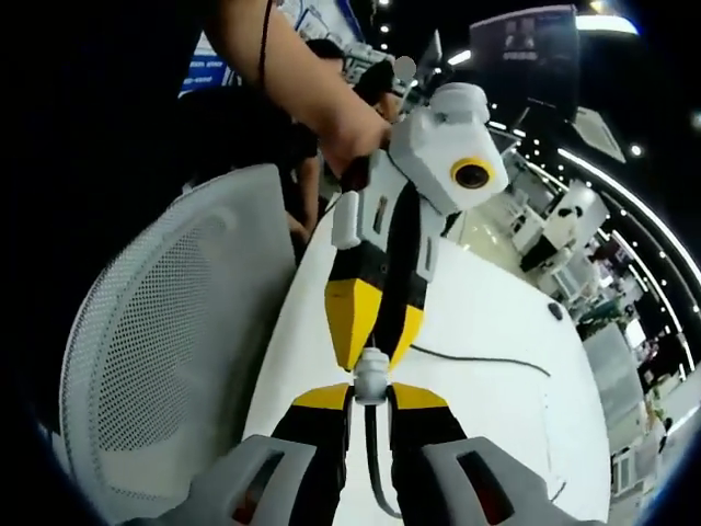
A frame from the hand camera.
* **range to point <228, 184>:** 219 mm.
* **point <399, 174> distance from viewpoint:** 141 mm.
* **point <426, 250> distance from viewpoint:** 160 mm.
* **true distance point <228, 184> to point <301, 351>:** 223 mm.
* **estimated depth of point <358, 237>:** 119 mm.
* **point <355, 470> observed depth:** 193 mm.
